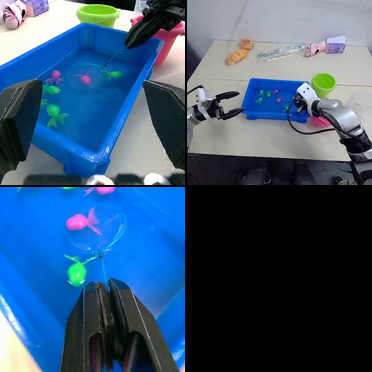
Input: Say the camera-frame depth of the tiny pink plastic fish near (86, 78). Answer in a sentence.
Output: Looking through the camera, the tiny pink plastic fish near (86, 78) is about 289 mm away.
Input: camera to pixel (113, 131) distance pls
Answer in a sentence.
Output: From the viewpoint of this photo, pixel (113, 131) is 140 mm away.
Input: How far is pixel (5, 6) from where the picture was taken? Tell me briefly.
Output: The z-distance from the camera to pixel (5, 6) is 484 mm.
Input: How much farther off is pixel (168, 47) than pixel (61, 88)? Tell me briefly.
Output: Depth-wise, pixel (168, 47) exceeds pixel (61, 88) by 53 mm.
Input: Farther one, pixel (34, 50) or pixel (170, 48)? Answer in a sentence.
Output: Of pixel (34, 50) and pixel (170, 48), the one sitting further away is pixel (170, 48).
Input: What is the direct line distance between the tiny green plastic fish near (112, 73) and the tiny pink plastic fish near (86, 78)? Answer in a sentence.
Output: distance from the tiny green plastic fish near (112, 73) to the tiny pink plastic fish near (86, 78) is roughly 56 mm
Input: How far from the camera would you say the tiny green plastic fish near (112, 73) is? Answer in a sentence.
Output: The z-distance from the camera to the tiny green plastic fish near (112, 73) is 307 mm.
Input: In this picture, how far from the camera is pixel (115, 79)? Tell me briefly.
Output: The range from the camera to pixel (115, 79) is 293 mm.
